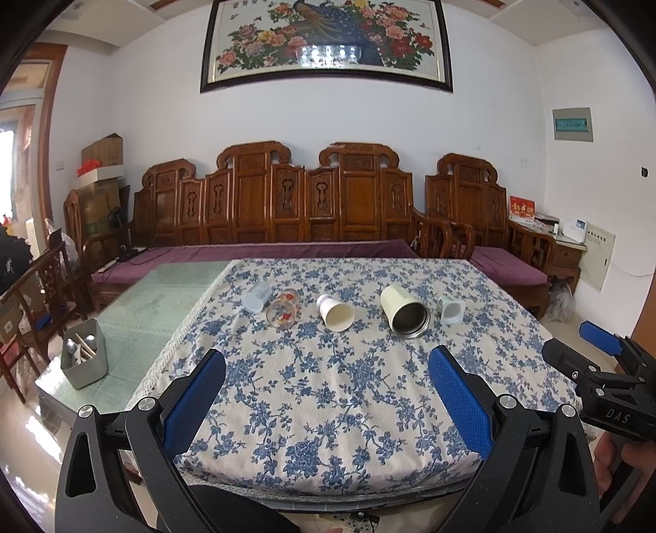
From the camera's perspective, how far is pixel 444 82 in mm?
1257

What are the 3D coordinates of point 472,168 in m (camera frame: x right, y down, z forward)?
(1.050, -0.799, 1.481)

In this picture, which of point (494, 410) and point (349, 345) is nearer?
point (494, 410)

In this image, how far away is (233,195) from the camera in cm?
155.3

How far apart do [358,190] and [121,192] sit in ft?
6.406

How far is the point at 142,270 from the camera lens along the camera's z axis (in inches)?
45.98

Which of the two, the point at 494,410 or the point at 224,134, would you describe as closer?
the point at 494,410

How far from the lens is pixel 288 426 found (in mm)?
332

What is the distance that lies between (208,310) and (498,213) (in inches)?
76.11

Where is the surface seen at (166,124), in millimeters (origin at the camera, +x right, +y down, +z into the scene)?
(-1256, -1200, 1386)

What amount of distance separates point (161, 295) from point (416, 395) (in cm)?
78.8

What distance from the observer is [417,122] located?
1420 mm

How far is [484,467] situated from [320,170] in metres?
1.666

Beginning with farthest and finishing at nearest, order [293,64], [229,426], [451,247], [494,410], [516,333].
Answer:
1. [293,64]
2. [451,247]
3. [516,333]
4. [229,426]
5. [494,410]

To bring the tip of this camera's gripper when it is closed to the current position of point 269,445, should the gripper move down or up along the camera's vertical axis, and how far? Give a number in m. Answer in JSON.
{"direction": "down", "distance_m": 0.205}

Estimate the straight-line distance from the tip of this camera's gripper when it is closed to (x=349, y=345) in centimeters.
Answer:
40.0

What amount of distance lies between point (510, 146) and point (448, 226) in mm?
1272

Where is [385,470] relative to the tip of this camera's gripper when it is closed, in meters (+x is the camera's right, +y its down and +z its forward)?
(0.078, 0.223, 0.129)

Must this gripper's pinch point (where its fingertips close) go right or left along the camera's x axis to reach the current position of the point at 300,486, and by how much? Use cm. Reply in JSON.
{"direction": "left", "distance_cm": 3.6}

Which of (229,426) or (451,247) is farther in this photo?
(451,247)

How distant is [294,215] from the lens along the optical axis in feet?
5.180

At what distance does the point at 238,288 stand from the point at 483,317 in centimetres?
72.5

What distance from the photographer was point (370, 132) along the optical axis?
1466mm

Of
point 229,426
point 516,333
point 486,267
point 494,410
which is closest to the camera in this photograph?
point 494,410

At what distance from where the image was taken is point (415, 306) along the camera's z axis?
0.538 metres

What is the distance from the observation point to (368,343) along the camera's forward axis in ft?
1.706

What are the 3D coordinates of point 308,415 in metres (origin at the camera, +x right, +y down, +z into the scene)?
(-0.030, 0.215, 0.352)
